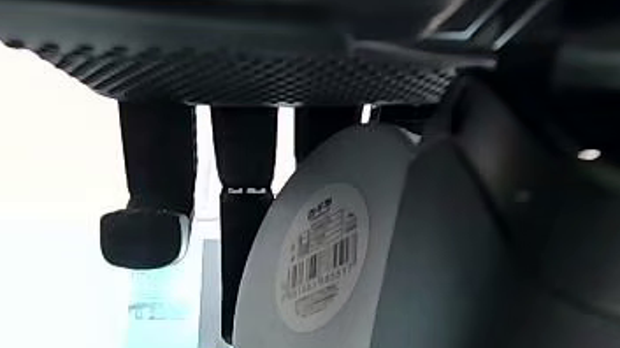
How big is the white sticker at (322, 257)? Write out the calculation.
Physical size ≈ 2.9 cm
Edge pixels: (295, 329), (349, 186)
Size in the image = √((349 − 295)² + (329 − 186)²) = 153 px
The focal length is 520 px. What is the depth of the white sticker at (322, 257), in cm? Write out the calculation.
Depth = focal length × physical size / size in the image = 520 × 2.9 / 153 = 9.9 cm
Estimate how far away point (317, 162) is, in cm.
11.1
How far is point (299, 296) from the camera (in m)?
0.103
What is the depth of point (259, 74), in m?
0.076
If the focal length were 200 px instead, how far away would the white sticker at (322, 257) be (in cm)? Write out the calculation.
Depth = focal length × physical size / size in the image = 200 × 2.9 / 153 = 3.8 cm
